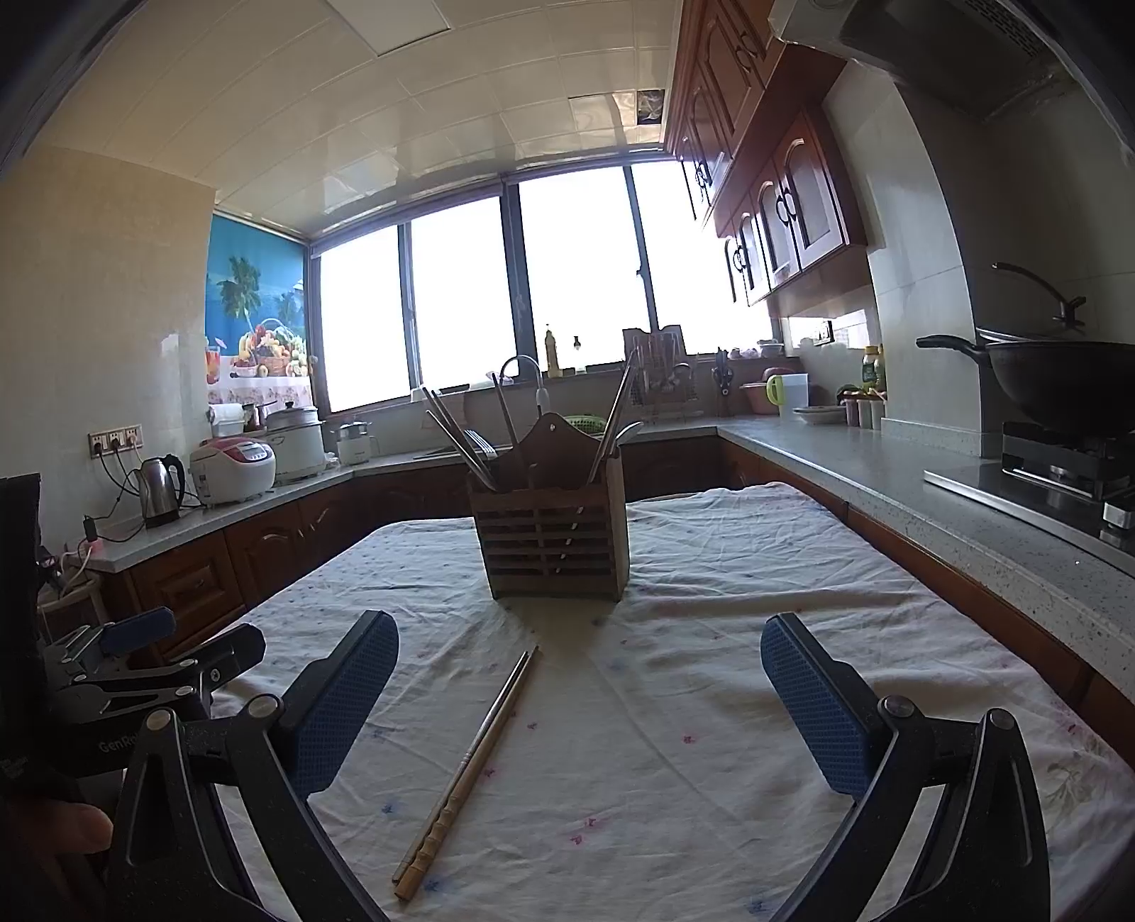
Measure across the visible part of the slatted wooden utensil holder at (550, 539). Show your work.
Actual size ≈ 19.0 cm
Edges: (541, 417), (554, 596)
Size in pixels = sqrt((554 - 541)^2 + (596 - 417)^2) = 179 px
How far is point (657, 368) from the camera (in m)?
1.738
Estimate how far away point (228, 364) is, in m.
1.551
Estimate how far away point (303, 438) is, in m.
1.546
